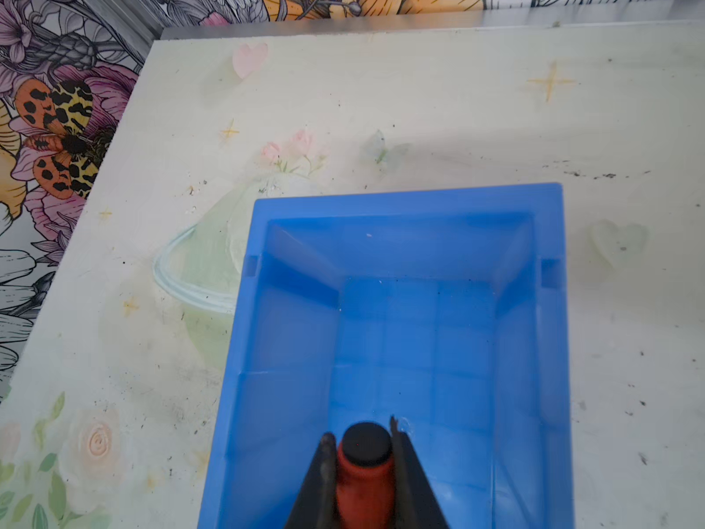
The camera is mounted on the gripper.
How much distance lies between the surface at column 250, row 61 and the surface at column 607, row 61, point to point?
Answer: 370 millimeters
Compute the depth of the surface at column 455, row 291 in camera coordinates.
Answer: 230 millimeters
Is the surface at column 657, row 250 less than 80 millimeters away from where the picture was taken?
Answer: nope
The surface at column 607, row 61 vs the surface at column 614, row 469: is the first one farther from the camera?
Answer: yep
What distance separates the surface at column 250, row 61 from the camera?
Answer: 381 millimeters
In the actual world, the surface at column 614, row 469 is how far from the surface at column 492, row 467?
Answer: 72 millimeters
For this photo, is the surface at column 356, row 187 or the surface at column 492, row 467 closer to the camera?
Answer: the surface at column 492, row 467
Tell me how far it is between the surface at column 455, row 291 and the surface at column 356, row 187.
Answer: 130 millimeters
